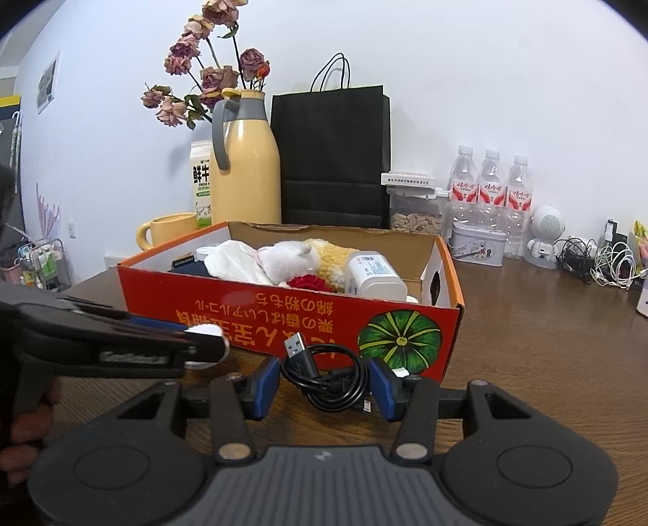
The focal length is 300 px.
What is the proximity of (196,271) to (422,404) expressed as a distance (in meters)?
0.272

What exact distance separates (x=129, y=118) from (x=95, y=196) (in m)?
0.431

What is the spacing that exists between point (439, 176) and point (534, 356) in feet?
1.587

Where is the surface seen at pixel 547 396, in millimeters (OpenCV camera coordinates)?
(185, 87, 189)

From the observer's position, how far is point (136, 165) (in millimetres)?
880

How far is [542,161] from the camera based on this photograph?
1.625 ft

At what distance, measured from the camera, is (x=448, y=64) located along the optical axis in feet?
1.591

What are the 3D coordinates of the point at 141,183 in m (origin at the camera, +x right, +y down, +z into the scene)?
(-0.667, -0.398, 0.901)

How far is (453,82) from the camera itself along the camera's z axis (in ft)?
1.642

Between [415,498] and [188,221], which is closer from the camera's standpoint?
[415,498]

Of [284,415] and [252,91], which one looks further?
[252,91]

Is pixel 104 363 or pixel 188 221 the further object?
pixel 188 221

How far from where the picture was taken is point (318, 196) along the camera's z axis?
0.597 meters

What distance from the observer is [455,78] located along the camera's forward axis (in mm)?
495

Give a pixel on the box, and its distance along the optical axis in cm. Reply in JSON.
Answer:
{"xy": [251, 308], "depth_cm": 22.7}

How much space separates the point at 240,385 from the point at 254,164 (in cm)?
47.5

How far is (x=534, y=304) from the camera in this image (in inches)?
13.87

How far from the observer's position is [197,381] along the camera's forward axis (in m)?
0.216

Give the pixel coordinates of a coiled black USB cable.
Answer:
[324, 380]
